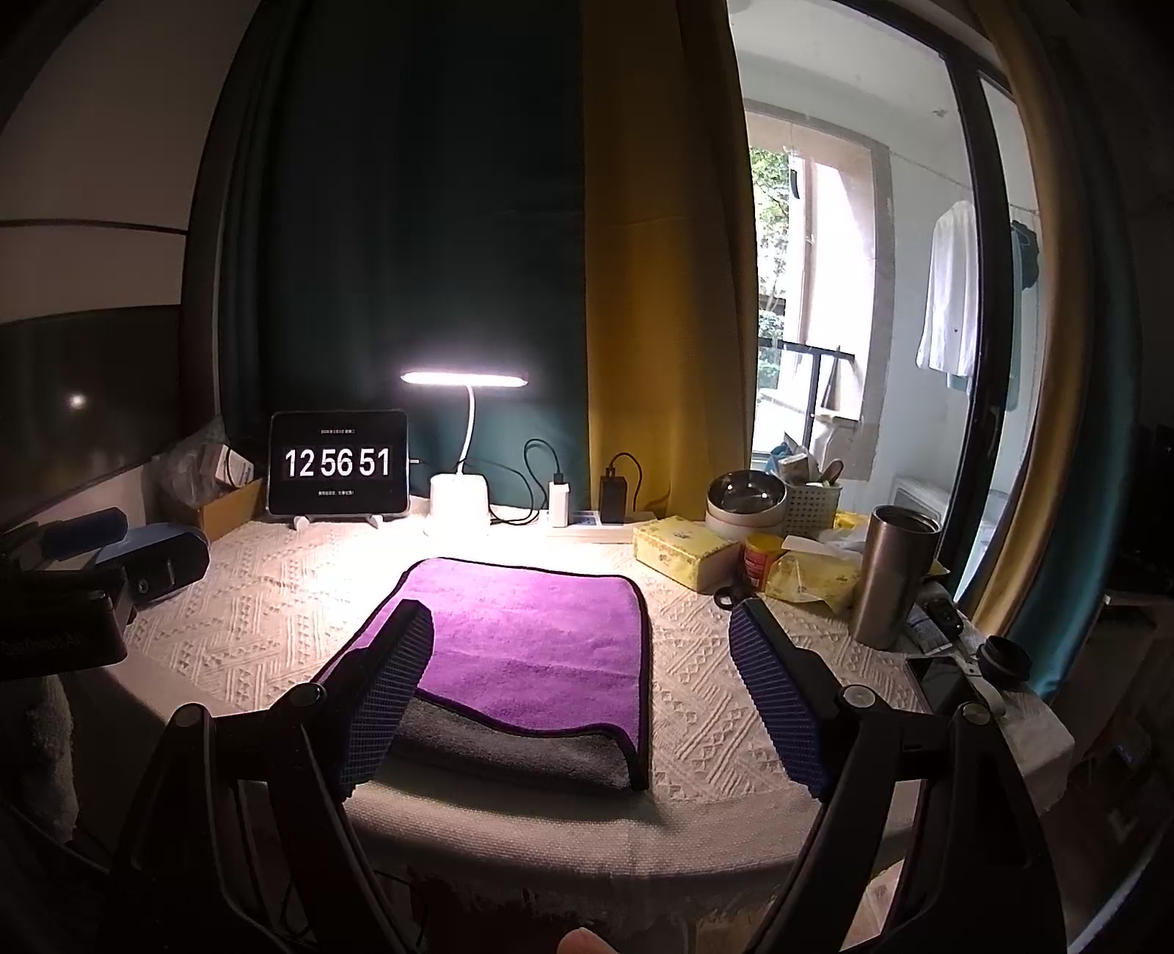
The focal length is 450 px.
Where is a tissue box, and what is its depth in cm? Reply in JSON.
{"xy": [690, 555], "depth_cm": 54.5}
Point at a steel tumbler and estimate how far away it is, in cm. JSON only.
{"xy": [902, 538], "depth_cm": 37.5}
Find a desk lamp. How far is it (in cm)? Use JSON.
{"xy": [458, 498], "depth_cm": 68.7}
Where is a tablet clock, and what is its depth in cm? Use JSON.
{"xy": [332, 461], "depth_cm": 66.1}
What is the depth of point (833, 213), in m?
1.98
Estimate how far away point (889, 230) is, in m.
1.72
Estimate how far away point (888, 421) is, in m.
2.03
